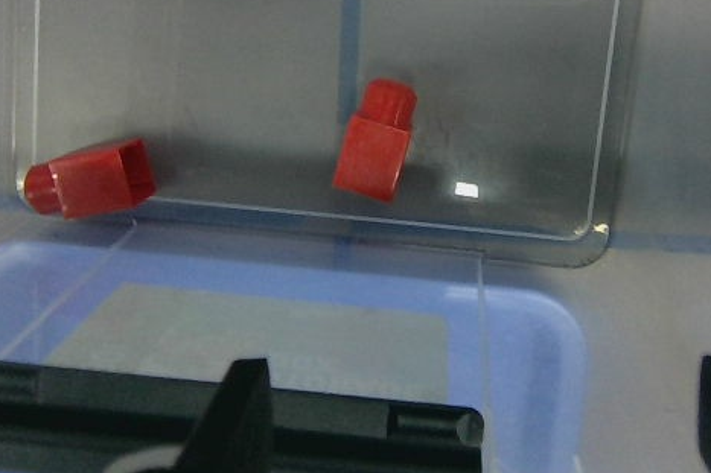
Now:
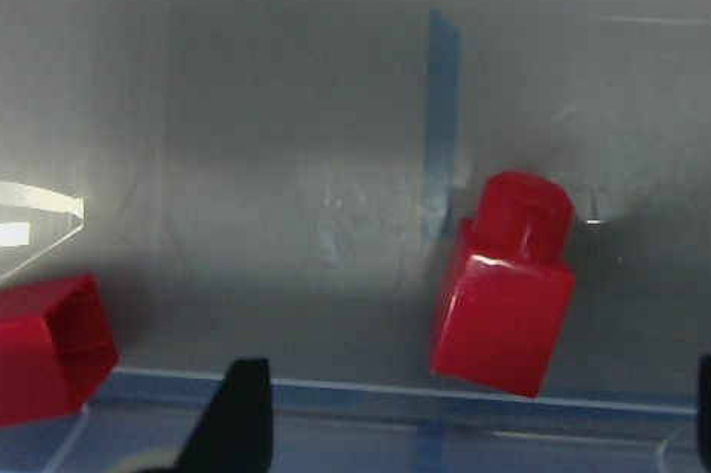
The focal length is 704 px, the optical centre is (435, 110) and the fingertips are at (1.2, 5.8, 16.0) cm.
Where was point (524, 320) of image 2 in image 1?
[384, 156]
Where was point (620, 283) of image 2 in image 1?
[455, 151]
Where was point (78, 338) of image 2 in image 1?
[134, 175]
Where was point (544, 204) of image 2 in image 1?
[400, 95]
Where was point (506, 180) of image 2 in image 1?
[380, 82]
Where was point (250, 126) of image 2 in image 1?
[234, 52]
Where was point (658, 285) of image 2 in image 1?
[477, 151]
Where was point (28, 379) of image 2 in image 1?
[110, 186]
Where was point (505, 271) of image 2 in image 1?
[374, 128]
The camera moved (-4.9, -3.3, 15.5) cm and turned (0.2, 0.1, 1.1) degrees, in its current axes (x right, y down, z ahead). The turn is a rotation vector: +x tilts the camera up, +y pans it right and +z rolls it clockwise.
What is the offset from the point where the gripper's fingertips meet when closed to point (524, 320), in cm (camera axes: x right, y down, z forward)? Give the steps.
Same point in image 1: (384, 156)
Lens distortion: small
Without the rotation = (384, 156) rotated by (-0.2, -0.1, -1.1) degrees = (384, 159)
Disparity in y = 159 - 320 = -161 px
Pixels from centre = 159 - 110 = 49 px
Depth = (focal length * move down - pixels from centre * move ahead) / disparity = (704 * (-3.3) - 49 * 15.5) / (-161) = (-2323.2 - 759.5) / (-161) = -3082.7 / (-161) = 19.1 cm
Right of the camera = (x - centre x) * depth / focal length = (524 - 435) * 19.1 / 704 = 2.4 cm
Down from the camera = (y - centre y) * depth / focal length = (320 - 110) * 19.1 / 704 = 5.7 cm
From the fingertips = (right, down, depth) - fingertips = (2.4, 5.7, 19.1) - (1.2, 5.8, 16.0) = (1.2, -0.1, 3.1) cm
Between the fingers? no
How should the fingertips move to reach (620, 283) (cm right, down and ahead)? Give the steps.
Same point in image 1: (455, 151)
Lens distortion: small
Without the rotation = (455, 151) rotated by (-0.2, -0.1, -1.1) degrees = (455, 153)
Disparity in x = 455 - 620 = -165 px
Pixels from centre = 455 - 435 = 20 px
Depth = (focal length * move right - pixels from centre * move ahead) / disparity = (704 * (-4.9) - 20 * 15.5) / (-165) = (-3449.6 - 310) / (-165) = -3759.6 / (-165) = 22.8 cm
Right of the camera = (x - centre x) * depth / focal length = (620 - 435) * 22.8 / 704 = 6.0 cm
Down from the camera = (y - centre y) * depth / focal length = (283 - 110) * 22.8 / 704 = 5.6 cm
From the fingertips = (right, down, depth) - fingertips = (6.0, 5.6, 22.8) - (1.2, 5.8, 16.0) = (4.8, -0.2, 6.8) cm
Between the fingers? no
